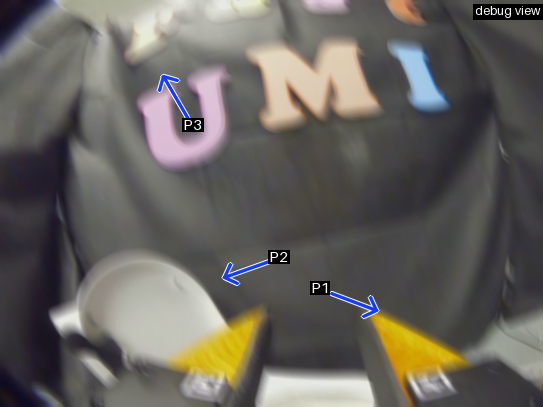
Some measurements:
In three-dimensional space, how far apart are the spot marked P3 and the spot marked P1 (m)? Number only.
1.095
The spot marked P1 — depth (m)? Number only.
0.654
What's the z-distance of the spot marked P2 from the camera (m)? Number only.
0.689
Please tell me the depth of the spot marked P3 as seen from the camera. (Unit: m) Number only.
0.684
